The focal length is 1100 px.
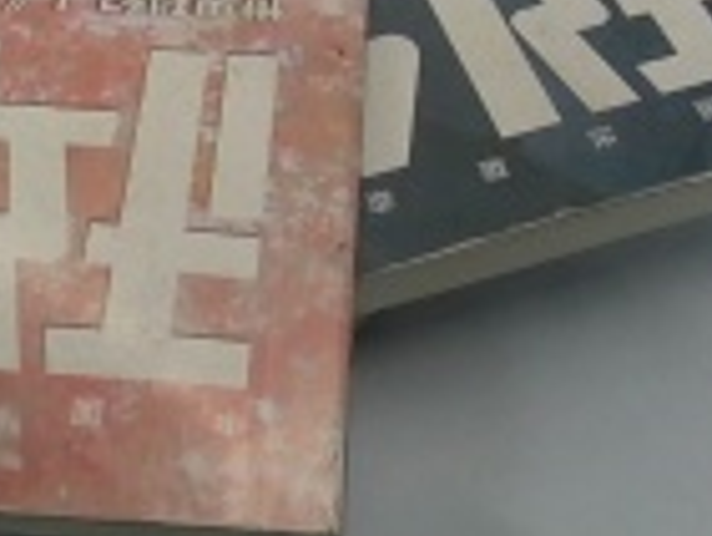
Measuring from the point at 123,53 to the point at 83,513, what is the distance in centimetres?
5.3

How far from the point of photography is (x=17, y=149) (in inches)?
4.48

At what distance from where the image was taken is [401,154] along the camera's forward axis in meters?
0.125

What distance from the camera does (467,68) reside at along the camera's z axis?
0.432ft

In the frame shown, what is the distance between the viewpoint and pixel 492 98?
0.129m

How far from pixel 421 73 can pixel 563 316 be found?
3.8 cm

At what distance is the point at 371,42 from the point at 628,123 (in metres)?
0.031

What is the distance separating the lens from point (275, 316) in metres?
0.106

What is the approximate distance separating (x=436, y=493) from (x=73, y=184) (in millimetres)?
56

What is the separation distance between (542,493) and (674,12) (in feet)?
0.195

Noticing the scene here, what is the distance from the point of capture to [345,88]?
0.396 feet

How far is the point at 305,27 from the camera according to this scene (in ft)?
0.409

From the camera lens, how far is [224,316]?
0.346ft

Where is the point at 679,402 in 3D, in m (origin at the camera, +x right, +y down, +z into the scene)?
(0.040, 0.017, 0.140)

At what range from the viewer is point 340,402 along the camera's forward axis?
10.2 centimetres

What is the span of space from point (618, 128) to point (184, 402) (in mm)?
60

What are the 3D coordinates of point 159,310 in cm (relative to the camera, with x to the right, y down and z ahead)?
(-1.9, 0.4, 10.5)

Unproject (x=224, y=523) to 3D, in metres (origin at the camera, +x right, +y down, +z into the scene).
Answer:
(-0.012, 0.022, 0.094)
